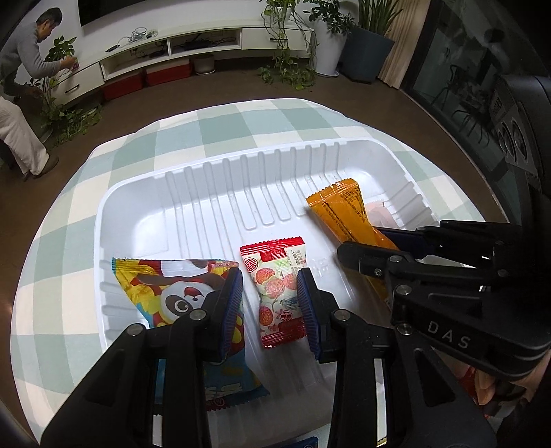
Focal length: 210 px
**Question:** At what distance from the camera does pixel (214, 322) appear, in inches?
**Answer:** About 3.0 in.

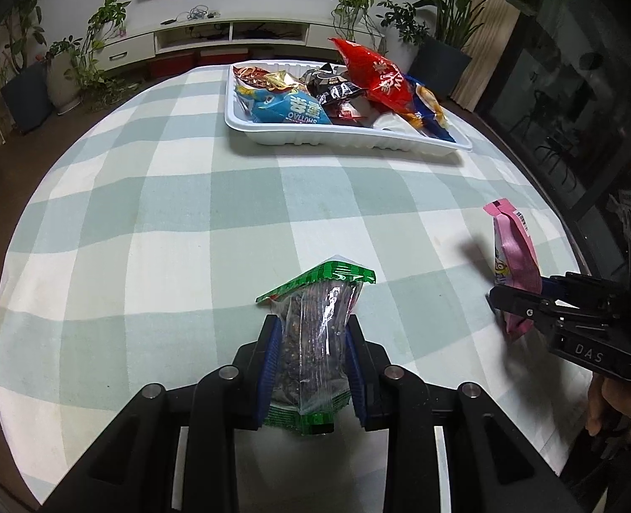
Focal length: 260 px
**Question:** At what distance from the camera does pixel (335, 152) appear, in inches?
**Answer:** About 9.7 in.

